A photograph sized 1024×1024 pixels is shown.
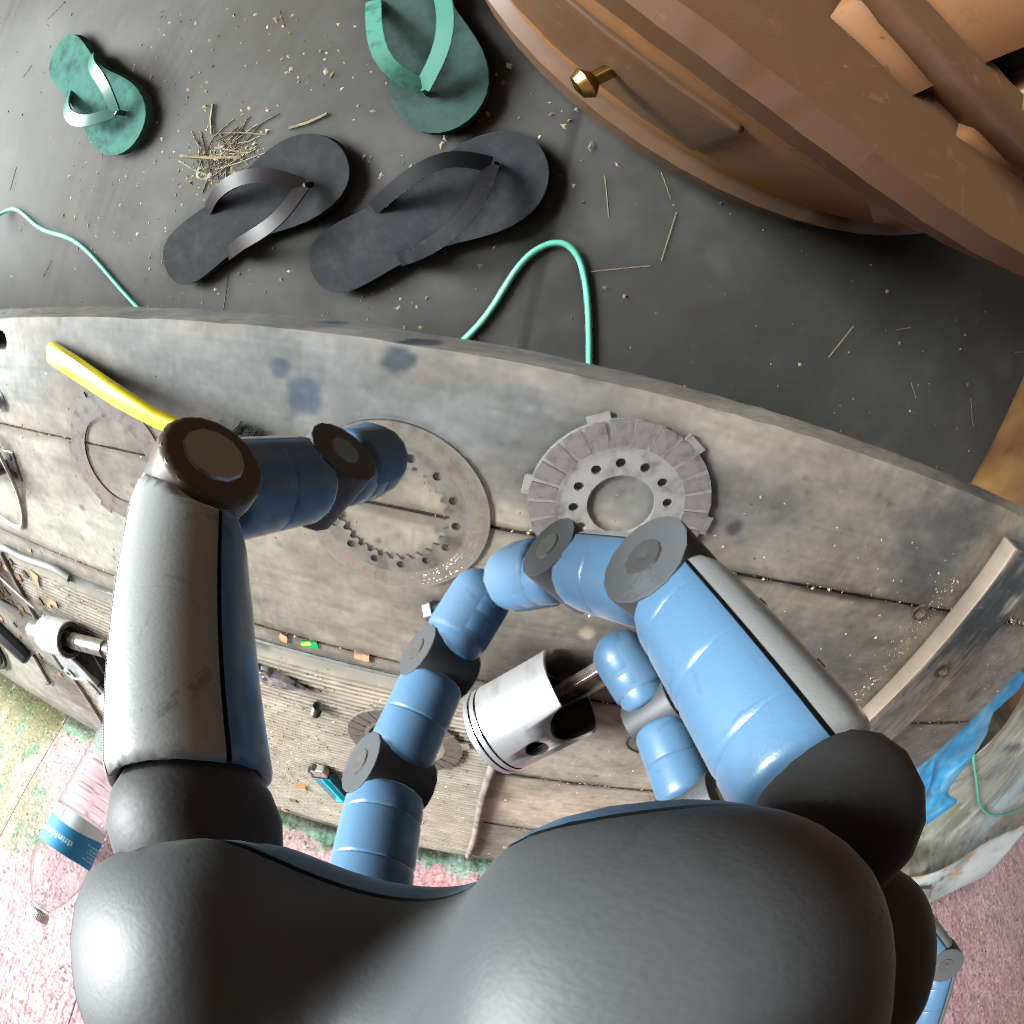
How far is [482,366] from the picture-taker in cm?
23.0

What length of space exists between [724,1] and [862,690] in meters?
0.47

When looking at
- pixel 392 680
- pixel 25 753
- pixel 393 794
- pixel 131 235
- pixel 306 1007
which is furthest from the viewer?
pixel 25 753

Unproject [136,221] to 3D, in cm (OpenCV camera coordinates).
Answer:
(-41.4, -32.0, 39.0)

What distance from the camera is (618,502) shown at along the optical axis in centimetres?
26.5

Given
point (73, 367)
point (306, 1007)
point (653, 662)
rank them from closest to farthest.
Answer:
point (306, 1007) → point (653, 662) → point (73, 367)

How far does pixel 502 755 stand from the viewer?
0.966 ft

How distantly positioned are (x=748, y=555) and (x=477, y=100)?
0.40 meters

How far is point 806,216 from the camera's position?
312mm

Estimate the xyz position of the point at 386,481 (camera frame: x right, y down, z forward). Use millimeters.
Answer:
(-35, -8, 138)

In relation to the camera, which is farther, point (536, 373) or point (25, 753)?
point (25, 753)

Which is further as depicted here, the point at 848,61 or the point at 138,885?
the point at 848,61

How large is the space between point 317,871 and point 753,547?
282mm

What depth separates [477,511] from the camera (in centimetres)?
27.3

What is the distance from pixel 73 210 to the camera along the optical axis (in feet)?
1.22

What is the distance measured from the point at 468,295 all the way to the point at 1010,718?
3.797 feet

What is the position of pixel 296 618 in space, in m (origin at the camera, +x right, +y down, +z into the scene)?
(-0.156, 0.077, 0.341)

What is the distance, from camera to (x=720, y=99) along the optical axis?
0.547ft

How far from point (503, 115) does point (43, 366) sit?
1.339 ft

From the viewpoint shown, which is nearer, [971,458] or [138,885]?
[138,885]

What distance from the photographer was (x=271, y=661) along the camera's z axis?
36.9 centimetres

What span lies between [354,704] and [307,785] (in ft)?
0.77

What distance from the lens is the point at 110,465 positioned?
0.918 ft
